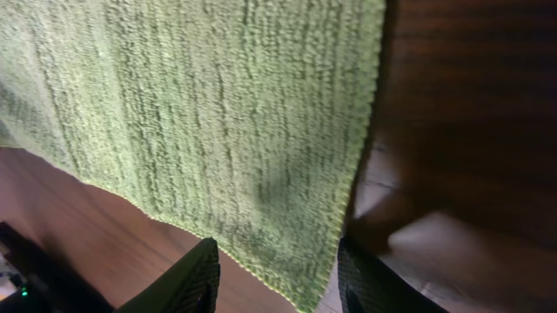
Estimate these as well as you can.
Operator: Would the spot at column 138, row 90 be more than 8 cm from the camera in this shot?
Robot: Yes.
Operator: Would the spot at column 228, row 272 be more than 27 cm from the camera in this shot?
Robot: No.
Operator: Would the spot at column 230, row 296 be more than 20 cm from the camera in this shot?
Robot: No.
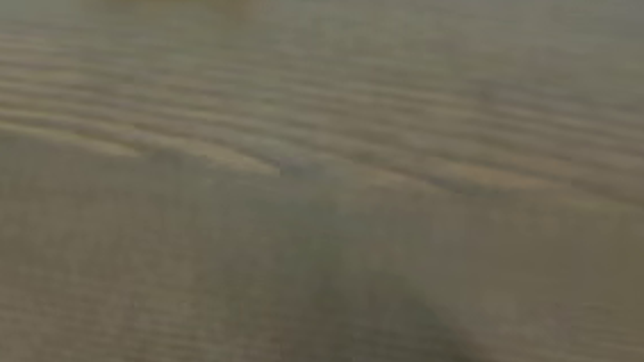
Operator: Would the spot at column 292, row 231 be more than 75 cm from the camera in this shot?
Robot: No.
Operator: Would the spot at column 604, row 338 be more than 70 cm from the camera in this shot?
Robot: No.
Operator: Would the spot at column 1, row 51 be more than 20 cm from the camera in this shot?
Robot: Yes.
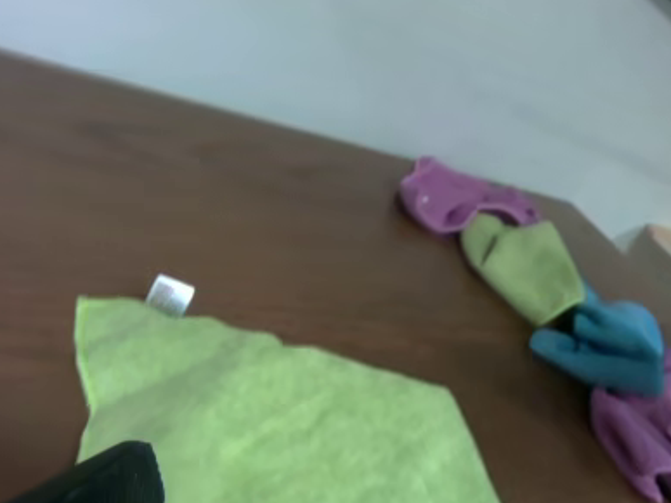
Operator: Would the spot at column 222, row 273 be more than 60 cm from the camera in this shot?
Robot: No.
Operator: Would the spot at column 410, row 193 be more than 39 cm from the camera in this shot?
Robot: Yes.
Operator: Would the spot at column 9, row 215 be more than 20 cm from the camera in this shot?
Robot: Yes.
